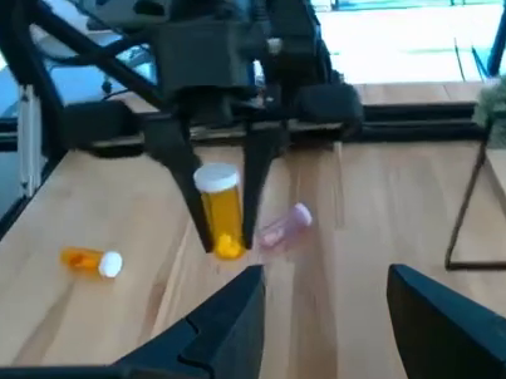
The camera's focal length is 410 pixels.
How far ahead, along the approach direction, is the orange bottle from the gripper fingers? Tell me briefly. Approximately 134 millimetres.
Q: lateral offset of the orange bottle from the end effector's fingertips. Tell me briefly. 55 millimetres to the left or so.
